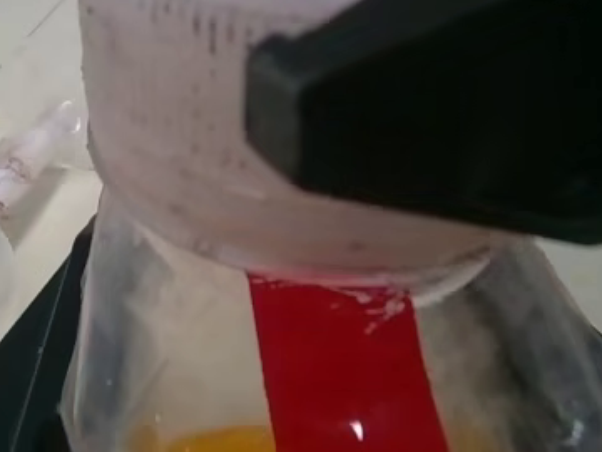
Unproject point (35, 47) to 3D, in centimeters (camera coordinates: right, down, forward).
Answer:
(-18.4, -12.4, 43.0)

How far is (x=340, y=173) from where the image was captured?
0.051m

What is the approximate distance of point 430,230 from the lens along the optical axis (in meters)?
0.058

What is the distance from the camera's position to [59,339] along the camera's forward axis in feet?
0.215

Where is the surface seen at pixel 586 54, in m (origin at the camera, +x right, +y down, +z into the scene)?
(0.018, -0.011, 0.043)

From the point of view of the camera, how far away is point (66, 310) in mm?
67

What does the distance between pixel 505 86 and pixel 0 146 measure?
283mm

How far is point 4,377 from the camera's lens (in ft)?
0.205

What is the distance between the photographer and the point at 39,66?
409 mm

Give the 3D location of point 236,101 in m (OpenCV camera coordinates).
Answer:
(-0.005, -0.010, 0.052)

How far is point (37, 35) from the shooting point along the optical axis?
444 millimetres

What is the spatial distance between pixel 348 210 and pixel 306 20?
16 mm

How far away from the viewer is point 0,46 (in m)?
0.430

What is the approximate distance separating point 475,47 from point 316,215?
0.064 ft

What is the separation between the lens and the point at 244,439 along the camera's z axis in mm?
62
